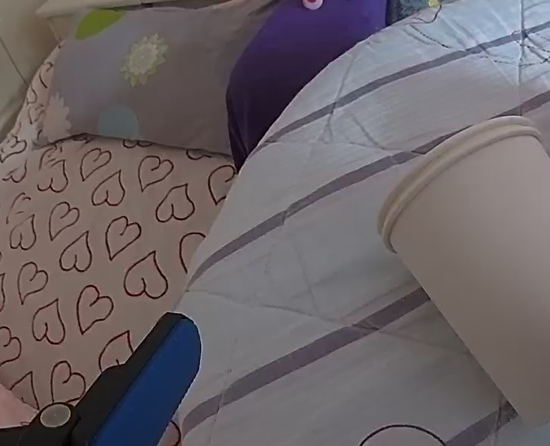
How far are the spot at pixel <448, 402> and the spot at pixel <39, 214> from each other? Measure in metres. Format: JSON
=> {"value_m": 0.984}
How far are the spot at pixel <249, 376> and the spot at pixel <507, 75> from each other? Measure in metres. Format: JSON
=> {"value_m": 0.222}
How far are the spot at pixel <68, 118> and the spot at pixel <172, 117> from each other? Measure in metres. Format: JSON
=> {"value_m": 0.323}
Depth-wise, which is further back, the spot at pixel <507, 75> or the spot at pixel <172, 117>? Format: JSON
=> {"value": "spot at pixel <172, 117>"}
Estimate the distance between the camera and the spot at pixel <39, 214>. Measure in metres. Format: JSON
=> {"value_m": 0.935}
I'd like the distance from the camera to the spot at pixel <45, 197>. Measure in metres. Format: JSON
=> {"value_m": 0.959}
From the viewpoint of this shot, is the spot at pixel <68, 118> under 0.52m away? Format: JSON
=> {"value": false}
